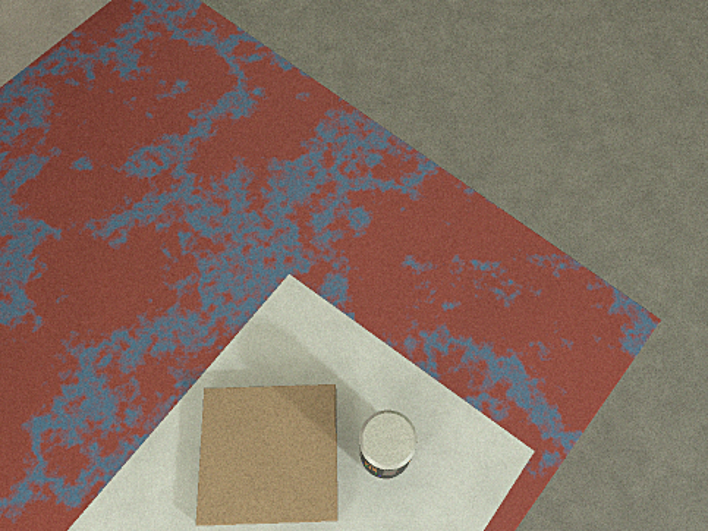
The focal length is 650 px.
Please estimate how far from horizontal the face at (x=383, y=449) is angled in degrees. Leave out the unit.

0

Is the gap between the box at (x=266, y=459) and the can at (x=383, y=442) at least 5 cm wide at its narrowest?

no

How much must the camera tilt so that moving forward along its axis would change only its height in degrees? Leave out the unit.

23

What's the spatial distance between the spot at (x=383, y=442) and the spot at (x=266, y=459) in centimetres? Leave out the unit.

17

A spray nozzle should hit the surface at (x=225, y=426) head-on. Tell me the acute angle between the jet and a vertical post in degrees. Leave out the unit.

0

